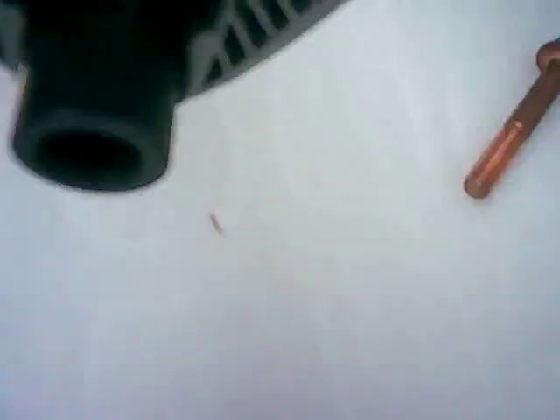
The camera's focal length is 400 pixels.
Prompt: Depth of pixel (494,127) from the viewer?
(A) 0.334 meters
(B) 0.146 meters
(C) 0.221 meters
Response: C

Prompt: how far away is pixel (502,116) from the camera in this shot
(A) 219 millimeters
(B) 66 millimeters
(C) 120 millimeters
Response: A

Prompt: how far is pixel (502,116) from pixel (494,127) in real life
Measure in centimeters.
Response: 0.7 centimeters

